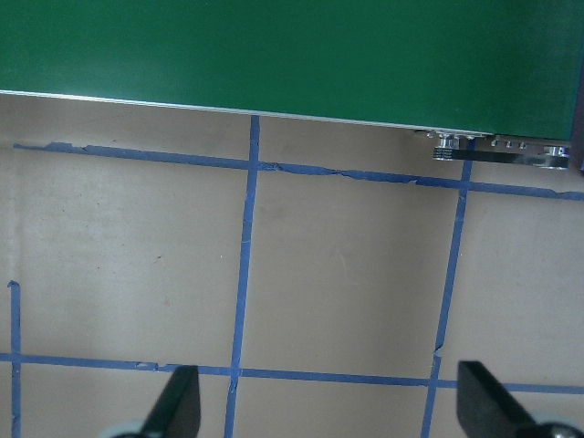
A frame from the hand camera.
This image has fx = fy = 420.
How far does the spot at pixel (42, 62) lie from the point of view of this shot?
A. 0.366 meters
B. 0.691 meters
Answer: A
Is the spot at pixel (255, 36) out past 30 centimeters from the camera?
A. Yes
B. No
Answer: A
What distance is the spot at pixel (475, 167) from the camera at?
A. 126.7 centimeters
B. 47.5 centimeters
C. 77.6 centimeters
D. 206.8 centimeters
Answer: B
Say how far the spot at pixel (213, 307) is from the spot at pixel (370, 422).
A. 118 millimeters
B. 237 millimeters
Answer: B
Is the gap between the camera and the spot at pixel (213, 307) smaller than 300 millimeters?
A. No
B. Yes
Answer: A
